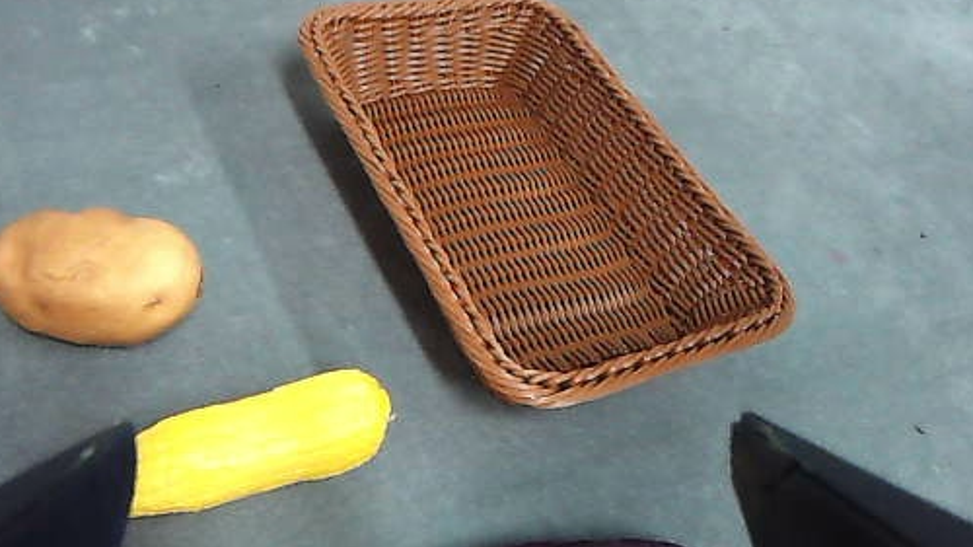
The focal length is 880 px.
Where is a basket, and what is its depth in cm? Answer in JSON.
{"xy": [588, 271], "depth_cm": 52.8}
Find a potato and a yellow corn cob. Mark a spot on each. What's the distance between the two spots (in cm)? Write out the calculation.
Potato: at (96, 275), depth ≈ 38.7 cm
Yellow corn cob: at (308, 431), depth ≈ 37.8 cm
Difference across the image ≈ 11.5 cm
Depth difference = 38.7 - 37.8 = 0.9 cm
Distance = √(difference across the image² + depth difference²) = √(11.5² + 0.9²) = 11.5 cm
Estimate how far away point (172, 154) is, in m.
0.519
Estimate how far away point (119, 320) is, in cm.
39.5
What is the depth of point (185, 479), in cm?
35.7
